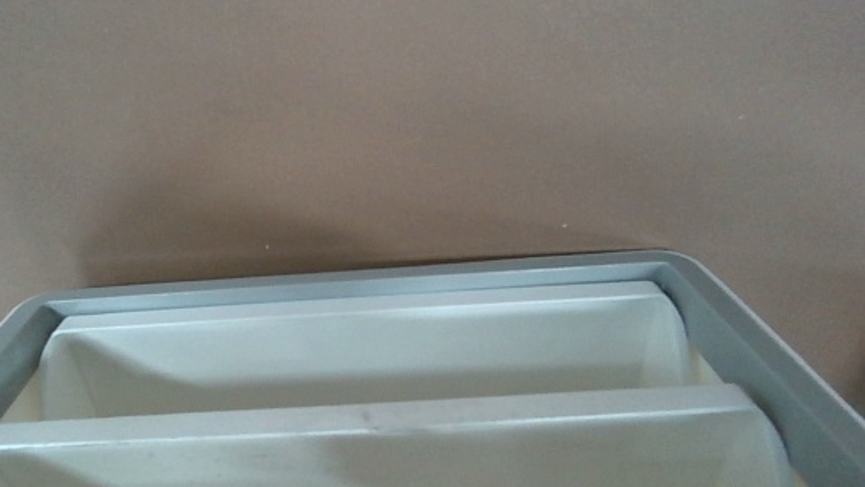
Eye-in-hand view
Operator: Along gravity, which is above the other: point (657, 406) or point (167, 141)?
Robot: point (657, 406)
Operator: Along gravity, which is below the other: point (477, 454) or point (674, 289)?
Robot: point (674, 289)
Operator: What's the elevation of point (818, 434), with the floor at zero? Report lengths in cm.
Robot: roughly 10.7 cm
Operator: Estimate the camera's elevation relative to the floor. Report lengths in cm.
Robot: roughly 23.8 cm
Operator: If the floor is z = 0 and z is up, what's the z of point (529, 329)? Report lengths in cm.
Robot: roughly 2.5 cm
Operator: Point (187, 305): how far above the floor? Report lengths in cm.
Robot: roughly 2.0 cm
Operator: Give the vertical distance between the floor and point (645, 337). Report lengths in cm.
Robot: roughly 2.7 cm
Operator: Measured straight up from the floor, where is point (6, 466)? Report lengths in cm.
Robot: roughly 10.1 cm
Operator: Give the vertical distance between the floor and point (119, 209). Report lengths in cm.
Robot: roughly 0.0 cm
